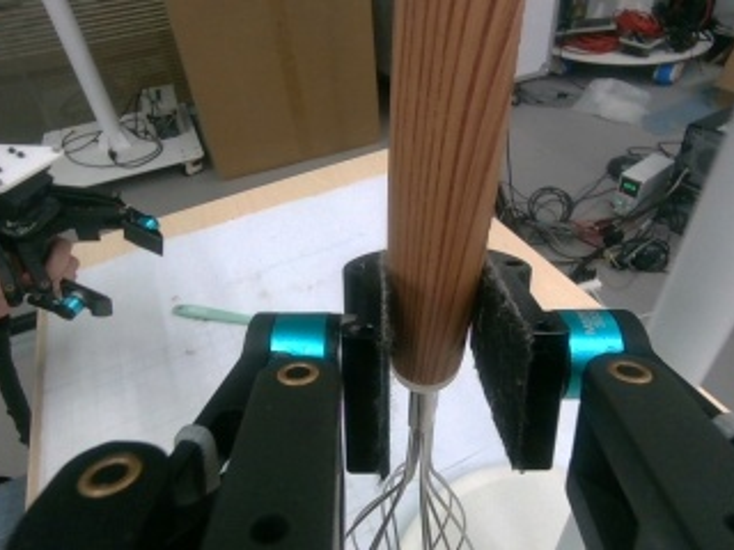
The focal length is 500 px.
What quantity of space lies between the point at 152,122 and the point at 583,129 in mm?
1922

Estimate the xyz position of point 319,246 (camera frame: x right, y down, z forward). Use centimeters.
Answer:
(-6.1, -3.8, 65.6)

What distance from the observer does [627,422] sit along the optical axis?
5.7cm

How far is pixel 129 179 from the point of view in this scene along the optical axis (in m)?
2.13

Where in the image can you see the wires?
(416, 507)

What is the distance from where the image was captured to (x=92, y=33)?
7.226 ft

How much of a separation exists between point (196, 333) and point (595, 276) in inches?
50.99

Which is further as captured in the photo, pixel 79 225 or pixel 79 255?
pixel 79 255

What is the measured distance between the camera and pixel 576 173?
1948mm

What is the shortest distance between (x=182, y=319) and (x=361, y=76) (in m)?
1.73

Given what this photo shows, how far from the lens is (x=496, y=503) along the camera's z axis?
37.6 cm

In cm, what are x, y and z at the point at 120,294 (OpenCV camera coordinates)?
(-30.3, 2.4, 62.1)

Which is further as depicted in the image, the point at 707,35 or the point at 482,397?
the point at 707,35

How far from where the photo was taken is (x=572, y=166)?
1.99m

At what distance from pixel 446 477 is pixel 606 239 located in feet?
4.63

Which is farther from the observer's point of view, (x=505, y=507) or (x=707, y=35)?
(x=707, y=35)

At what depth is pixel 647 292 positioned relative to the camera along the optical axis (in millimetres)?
1433

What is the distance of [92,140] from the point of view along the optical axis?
2.27m
